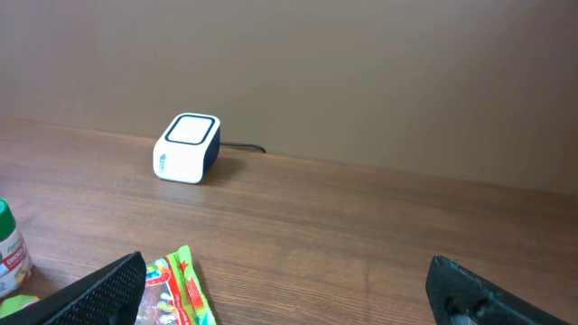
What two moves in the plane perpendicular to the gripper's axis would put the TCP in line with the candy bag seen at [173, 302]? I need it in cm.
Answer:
left 10.0 / down 15.0
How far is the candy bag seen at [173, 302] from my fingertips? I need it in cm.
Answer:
21.1
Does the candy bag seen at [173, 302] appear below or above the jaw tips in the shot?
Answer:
below
